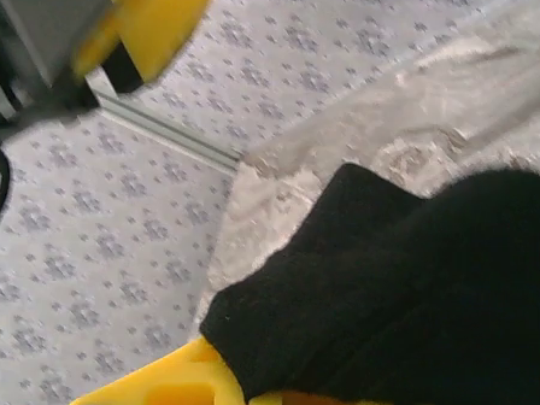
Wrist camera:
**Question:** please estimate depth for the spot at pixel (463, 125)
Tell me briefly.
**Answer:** Roughly 43.5 centimetres from the viewpoint.

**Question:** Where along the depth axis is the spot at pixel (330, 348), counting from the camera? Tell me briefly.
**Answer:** Its depth is about 7.0 centimetres.

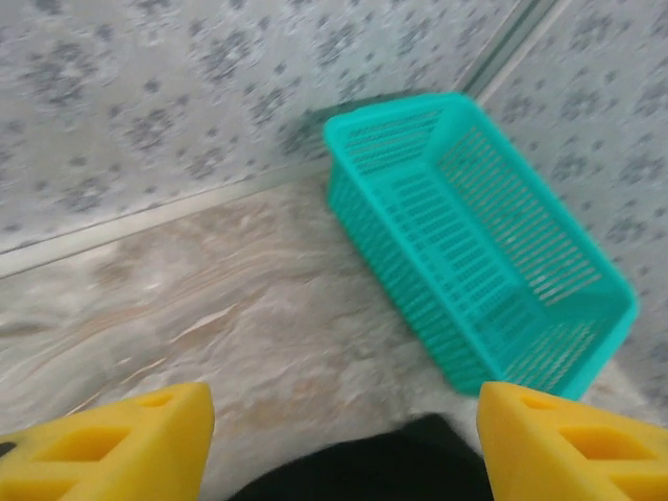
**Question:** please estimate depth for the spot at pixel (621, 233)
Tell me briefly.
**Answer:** Roughly 56.3 centimetres from the viewpoint.

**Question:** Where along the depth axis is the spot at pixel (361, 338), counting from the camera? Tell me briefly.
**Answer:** Its depth is about 43.1 centimetres.

